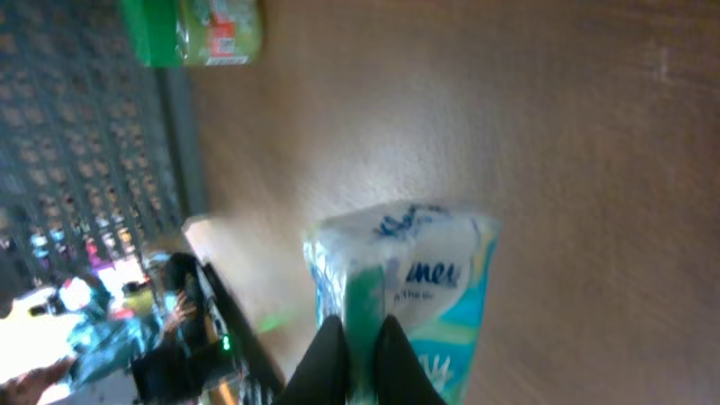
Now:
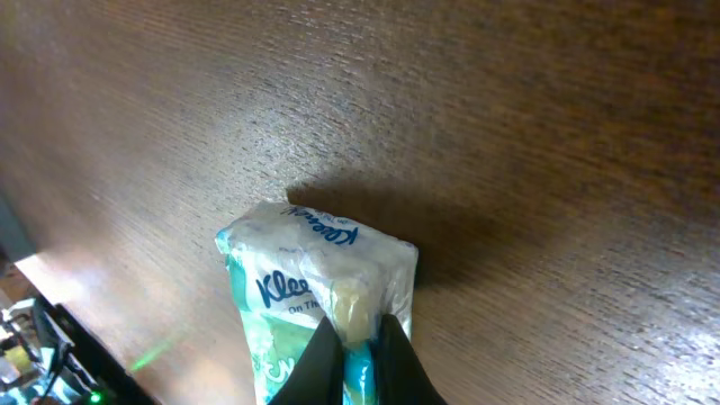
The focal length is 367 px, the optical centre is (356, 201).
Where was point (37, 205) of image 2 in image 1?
[230, 179]
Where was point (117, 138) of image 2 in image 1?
[342, 142]
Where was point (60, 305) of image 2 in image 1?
[209, 263]
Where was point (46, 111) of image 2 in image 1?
[279, 113]
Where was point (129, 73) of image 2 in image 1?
[377, 99]
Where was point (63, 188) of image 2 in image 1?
[265, 170]
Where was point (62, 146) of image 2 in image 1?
[281, 140]
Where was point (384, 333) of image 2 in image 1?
on the gripper
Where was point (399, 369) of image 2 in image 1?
on the gripper
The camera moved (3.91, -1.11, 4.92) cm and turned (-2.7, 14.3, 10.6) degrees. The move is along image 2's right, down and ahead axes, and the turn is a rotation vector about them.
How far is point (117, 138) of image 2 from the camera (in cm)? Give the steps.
Same point in image 1: (342, 142)
Lens distortion: small
With the camera's turn undone = (342, 142) rotated by (2.7, -14.3, -10.6) degrees = (234, 134)
Shift in x = 234 − 117 = 117 px
Pixels from centre = 234 − 356 = -122 px
Depth = (focal length × move right − pixels from centre × move ahead) / shift = (367 × 3.91 − (-122) × 4.92) / 117 = (1434.97 − (-600.24)) / 117 = 2035.21 / 117 = 17.4 cm
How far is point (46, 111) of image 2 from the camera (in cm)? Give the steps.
Same point in image 1: (279, 113)
Lens distortion: small
With the camera's turn undone = (279, 113) rotated by (2.7, -14.3, -10.6) degrees = (156, 112)
Shift in x = 156 − 46 = 110 px
Pixels from centre = 156 − 356 = -200 px
Depth = (focal length × move right − pixels from centre × move ahead) / shift = (367 × 3.91 − (-200) × 4.92) / 110 = (1434.97 − (-984)) / 110 = 2418.97 / 110 = 22.0 cm
